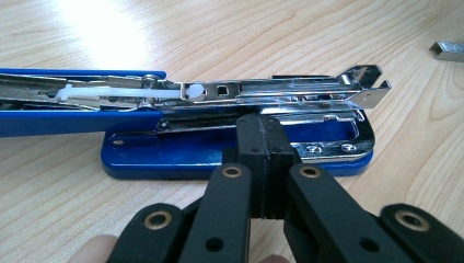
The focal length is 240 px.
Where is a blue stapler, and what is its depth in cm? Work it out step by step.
Position in the image: (166, 119)
Edges: (194, 81), (196, 177)
Size in pixels = sqrt((196 - 194)**2 + (177 - 81)**2) = 96 px
True size ~ 4.3 cm
Depth = focal length * true size / size in pixels = 240 * 4.3 / 96 = 10.8 cm
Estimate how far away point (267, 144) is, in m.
0.074
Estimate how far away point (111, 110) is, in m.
0.095
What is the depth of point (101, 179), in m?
0.109
